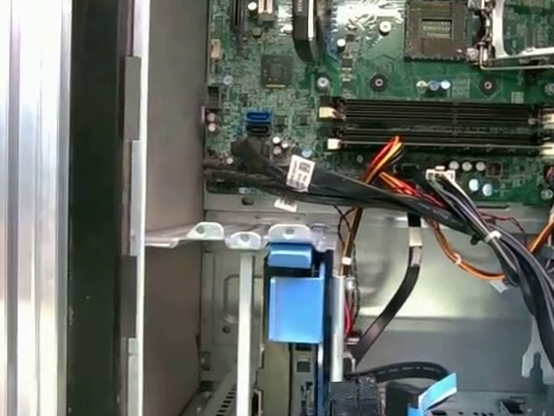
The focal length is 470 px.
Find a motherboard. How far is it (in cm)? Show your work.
Position in the image: (346, 25)
Endpoints: (209, 45), (538, 61)
Apparent size = √((538 − 209)² + (61 − 45)²) = 329 px
True size ≈ 22.3 cm
Distance = focal length × true size / apparent size = 470 × 22.3 / 329 = 31.9 cm
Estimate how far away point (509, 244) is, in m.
0.262
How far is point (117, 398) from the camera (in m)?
0.177
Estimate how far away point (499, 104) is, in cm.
31.4
